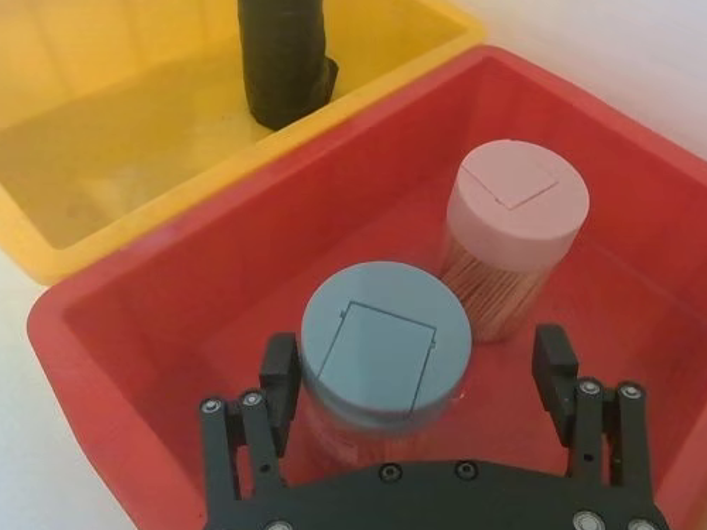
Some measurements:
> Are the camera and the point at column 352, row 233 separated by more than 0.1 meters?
Yes
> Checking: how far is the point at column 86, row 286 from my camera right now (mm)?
About 180 millimeters
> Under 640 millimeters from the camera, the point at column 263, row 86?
Yes
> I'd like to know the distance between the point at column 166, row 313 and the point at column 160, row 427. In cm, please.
About 4.7 centimeters
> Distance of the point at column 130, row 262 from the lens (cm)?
About 18.6 centimeters
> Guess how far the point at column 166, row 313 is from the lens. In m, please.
About 0.213 meters
